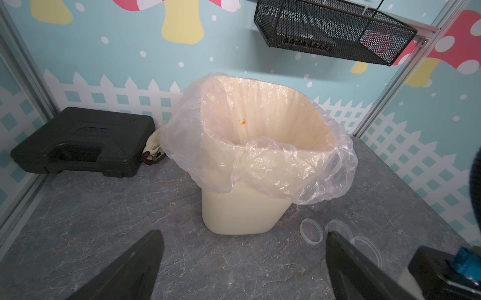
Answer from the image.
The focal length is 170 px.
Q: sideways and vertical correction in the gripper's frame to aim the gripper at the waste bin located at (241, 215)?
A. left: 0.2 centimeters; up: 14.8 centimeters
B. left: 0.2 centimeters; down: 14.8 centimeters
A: B.
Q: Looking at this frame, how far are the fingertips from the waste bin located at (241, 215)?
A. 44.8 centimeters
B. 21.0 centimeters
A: B.
